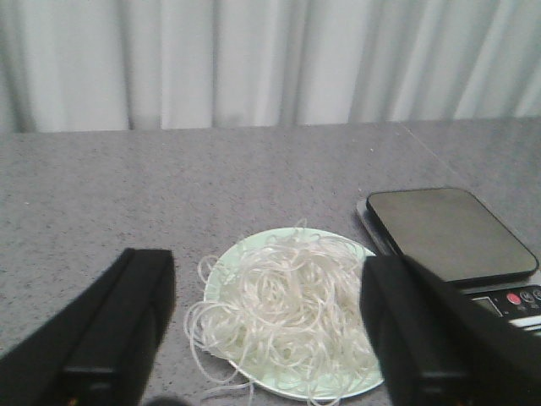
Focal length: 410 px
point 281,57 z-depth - 64.3 centimetres
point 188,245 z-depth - 44.4 centimetres
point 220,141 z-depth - 64.3 centimetres
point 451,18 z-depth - 68.7 centimetres
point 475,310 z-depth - 8.0 centimetres
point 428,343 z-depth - 8.0 centimetres
